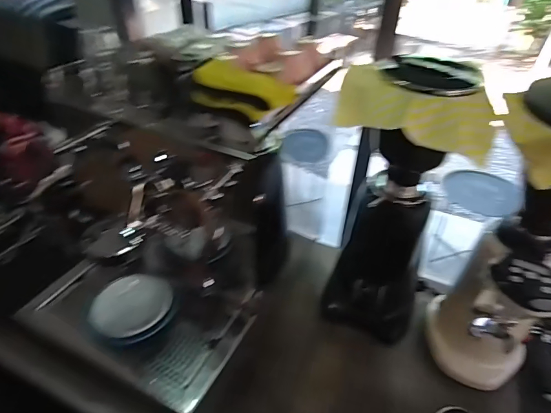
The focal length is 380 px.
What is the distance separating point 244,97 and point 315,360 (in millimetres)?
625

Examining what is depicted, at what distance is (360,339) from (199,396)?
401 millimetres

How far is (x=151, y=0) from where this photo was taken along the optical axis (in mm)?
2253

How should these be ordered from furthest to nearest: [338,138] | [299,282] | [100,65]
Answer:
[338,138] → [299,282] → [100,65]

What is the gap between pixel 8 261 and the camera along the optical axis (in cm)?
110.5

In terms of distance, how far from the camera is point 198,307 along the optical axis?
719 mm

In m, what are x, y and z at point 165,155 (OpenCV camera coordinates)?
(-0.193, -0.090, 0.665)

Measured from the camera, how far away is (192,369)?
0.668m

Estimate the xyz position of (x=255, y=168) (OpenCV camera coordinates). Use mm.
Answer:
(-43, -84, 834)

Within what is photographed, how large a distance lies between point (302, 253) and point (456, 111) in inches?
25.46

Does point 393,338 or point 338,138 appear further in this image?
point 338,138

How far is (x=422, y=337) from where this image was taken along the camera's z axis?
2.894ft

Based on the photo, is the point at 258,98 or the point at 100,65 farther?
the point at 100,65

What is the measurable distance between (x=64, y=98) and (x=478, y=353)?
96.4 cm

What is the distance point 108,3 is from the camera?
2006mm

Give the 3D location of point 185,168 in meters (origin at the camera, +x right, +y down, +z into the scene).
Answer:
(-0.162, -0.069, 0.688)

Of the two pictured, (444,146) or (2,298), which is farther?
(2,298)

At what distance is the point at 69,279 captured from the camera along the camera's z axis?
0.828 metres

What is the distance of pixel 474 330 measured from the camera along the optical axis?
0.697m

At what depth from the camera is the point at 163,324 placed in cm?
71.2

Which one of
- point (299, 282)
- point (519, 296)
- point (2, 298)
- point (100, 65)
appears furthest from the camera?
point (2, 298)

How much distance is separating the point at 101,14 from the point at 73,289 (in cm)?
176.0

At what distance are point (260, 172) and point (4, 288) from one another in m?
0.850
